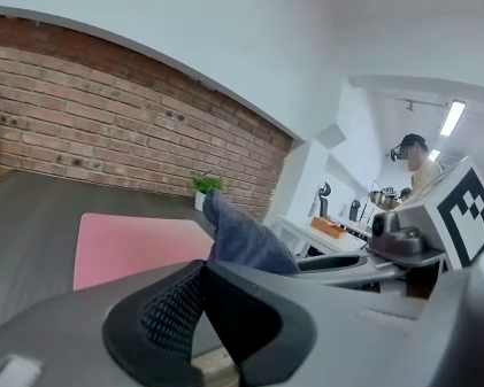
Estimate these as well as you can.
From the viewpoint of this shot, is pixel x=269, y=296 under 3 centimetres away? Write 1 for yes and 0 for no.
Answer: 0
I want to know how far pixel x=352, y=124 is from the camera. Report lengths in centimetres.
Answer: ~159.8 centimetres
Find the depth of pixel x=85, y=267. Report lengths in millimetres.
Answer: ~263 millimetres
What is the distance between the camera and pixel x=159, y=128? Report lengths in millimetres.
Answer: ~788 millimetres
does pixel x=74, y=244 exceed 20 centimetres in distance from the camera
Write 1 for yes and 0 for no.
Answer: 1
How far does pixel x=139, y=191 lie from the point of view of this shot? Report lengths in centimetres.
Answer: ~81.0 centimetres
